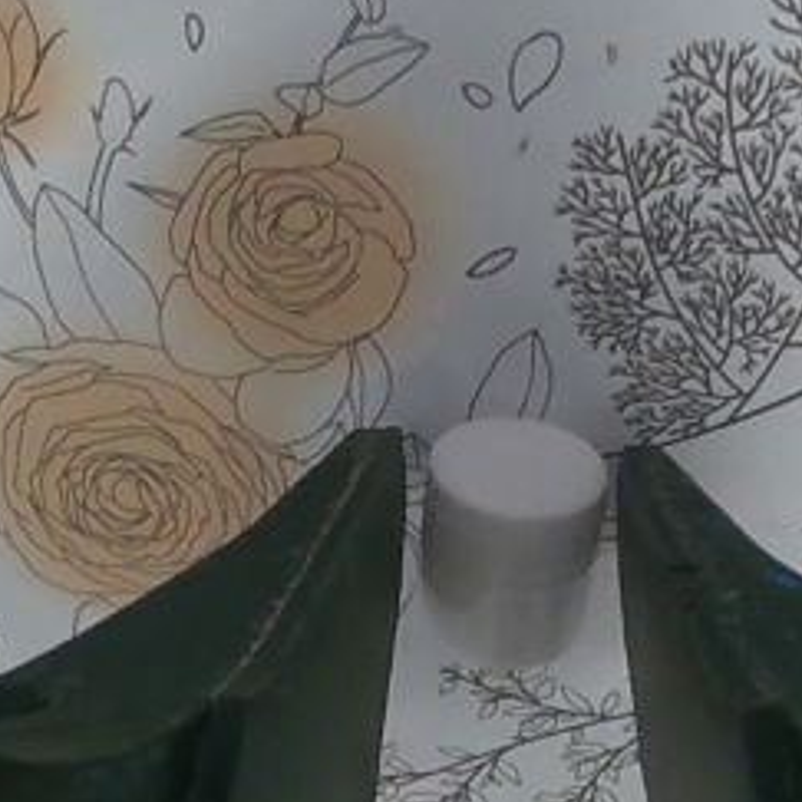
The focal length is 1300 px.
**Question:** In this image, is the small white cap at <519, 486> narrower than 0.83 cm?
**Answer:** no

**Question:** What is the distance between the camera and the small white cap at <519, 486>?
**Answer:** 14.2 cm

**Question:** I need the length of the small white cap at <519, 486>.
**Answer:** 2.9 cm

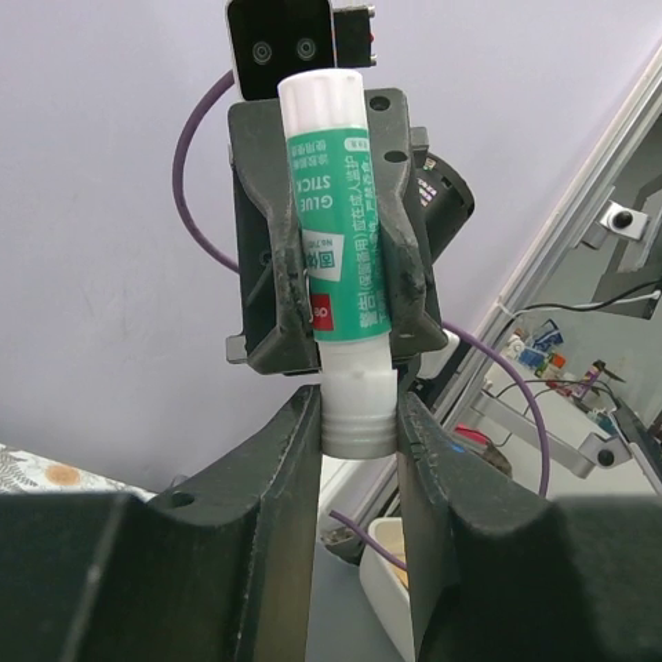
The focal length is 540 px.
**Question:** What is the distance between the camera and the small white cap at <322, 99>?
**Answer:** 11.6 cm

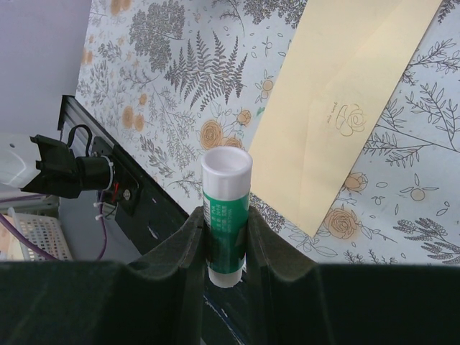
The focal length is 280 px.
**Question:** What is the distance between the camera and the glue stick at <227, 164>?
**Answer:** 10.4 cm

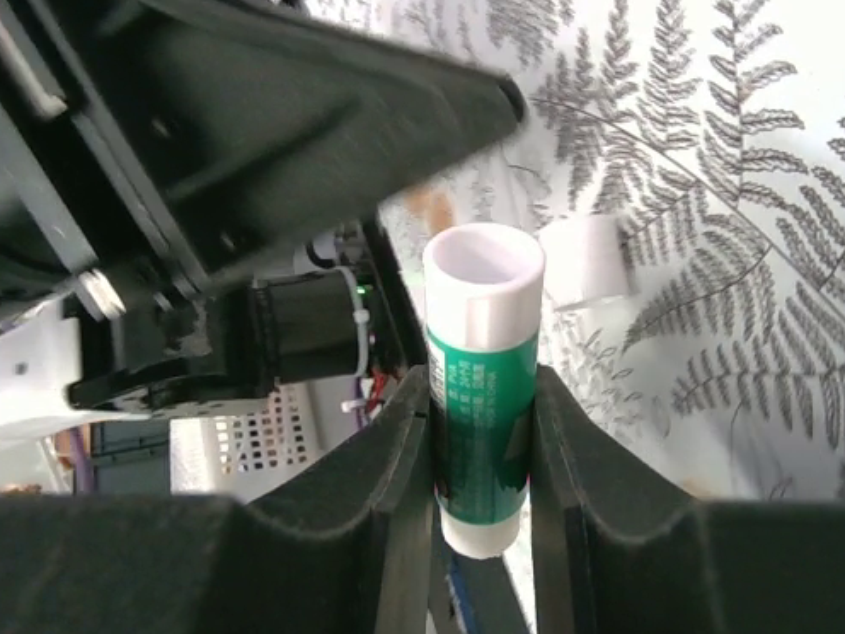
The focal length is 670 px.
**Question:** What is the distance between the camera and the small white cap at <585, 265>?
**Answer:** 17.3 cm

